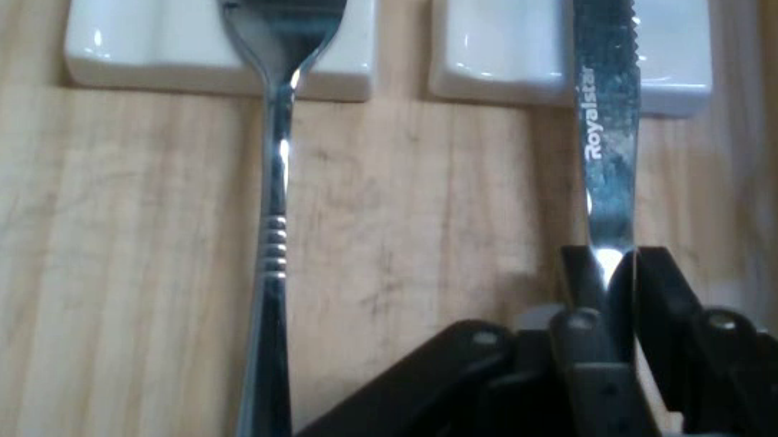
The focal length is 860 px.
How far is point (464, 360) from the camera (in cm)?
13.0
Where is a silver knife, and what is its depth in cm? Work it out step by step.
Position in the image: (603, 6)
Edges: (577, 92), (640, 93)
Span in pixels = √((640 − 577)² + (93 − 92)²) = 63 px
Actual span ≈ 1.4 cm
Depth = focal length × actual span / span in pixels = 860 × 1.4 / 63 = 19.1 cm
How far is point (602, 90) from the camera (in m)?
0.193
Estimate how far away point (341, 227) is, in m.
0.216
